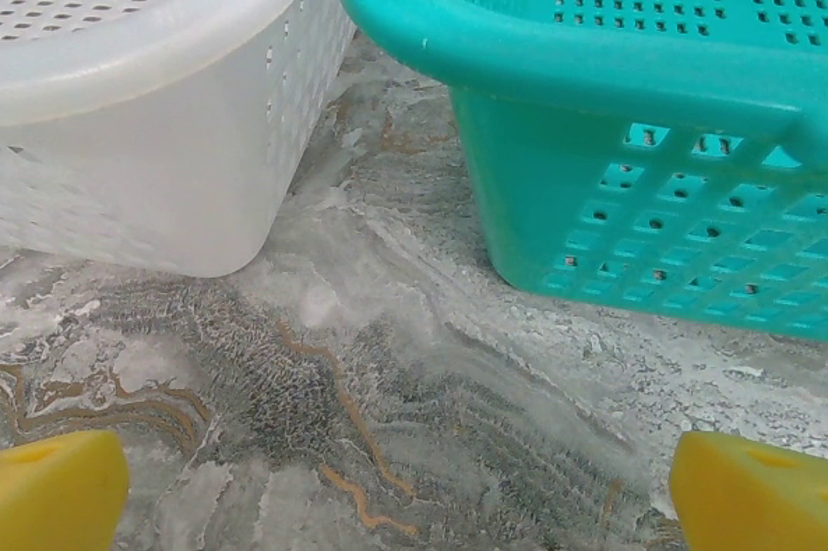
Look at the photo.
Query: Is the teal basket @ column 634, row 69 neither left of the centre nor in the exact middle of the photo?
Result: Yes
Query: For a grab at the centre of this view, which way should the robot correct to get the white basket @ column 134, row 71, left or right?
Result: Left
